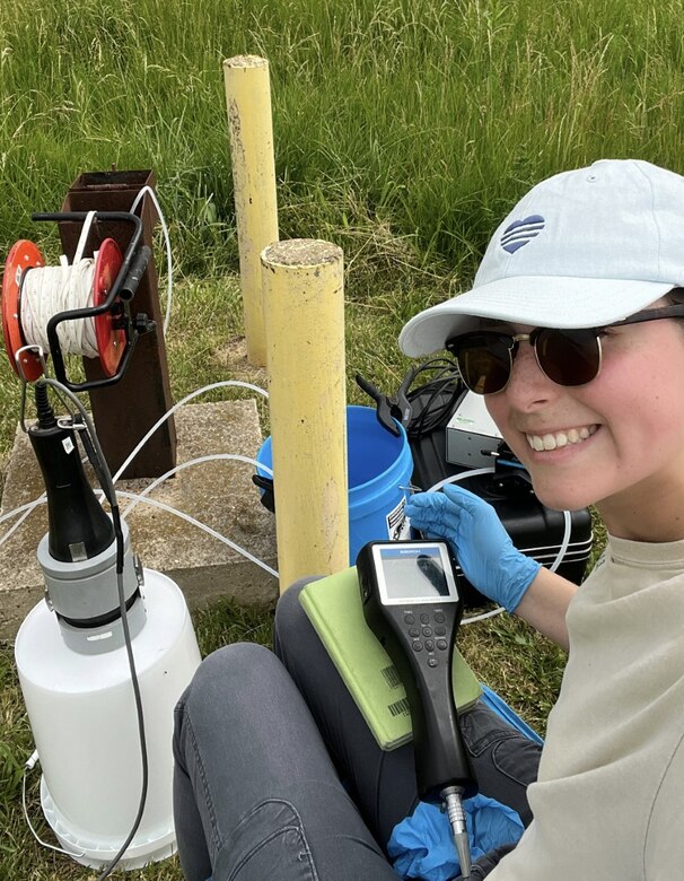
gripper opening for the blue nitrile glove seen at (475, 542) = 0.3 feet
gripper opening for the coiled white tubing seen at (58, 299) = 0.3 feet
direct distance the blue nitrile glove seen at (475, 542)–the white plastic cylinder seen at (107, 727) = 1.9 feet
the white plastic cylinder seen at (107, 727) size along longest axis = 1.3 feet
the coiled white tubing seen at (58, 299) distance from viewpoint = 5.4 feet
